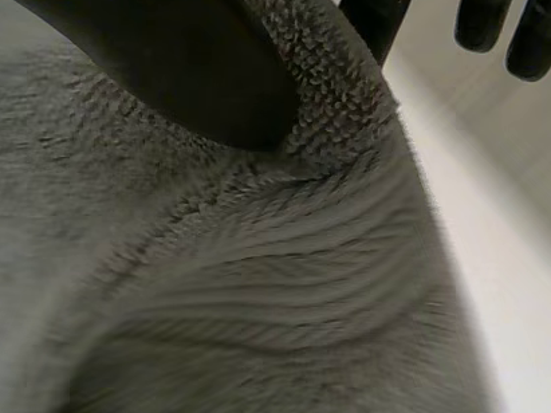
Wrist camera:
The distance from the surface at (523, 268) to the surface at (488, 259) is 4.9 centimetres.
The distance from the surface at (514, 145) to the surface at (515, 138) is 0.8 centimetres.
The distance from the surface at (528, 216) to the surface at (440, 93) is 19.0 centimetres.
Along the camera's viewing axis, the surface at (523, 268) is 50.5 centimetres out.
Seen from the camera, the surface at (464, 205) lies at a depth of 53.3 centimetres.
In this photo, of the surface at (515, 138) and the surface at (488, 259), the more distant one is the surface at (515, 138).
